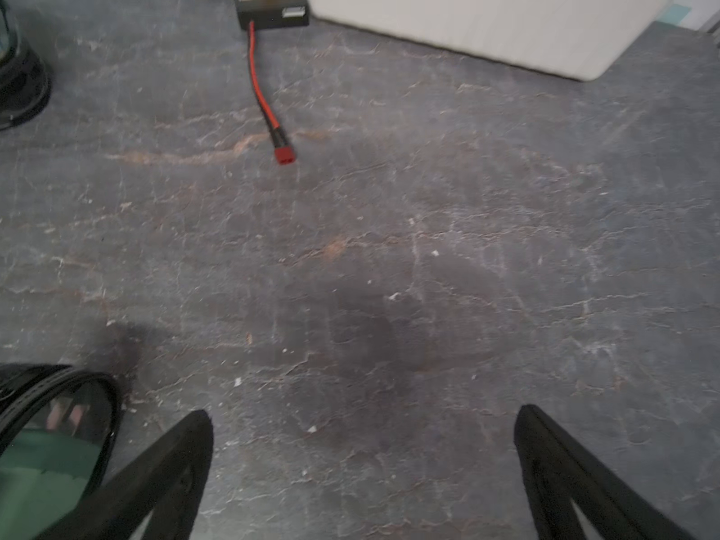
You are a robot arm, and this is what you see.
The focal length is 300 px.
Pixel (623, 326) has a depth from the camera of 230 mm.
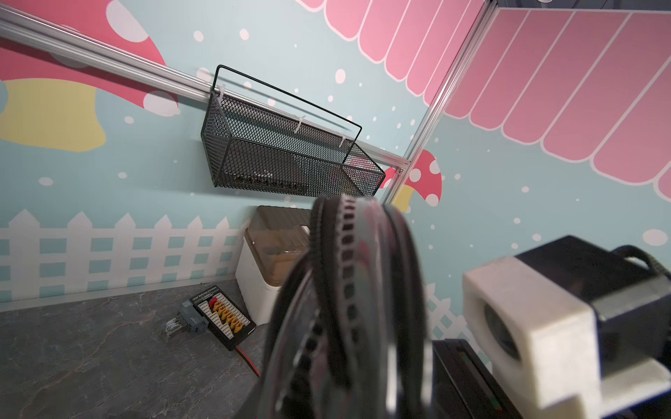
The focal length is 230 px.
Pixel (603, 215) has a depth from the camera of 527 mm.
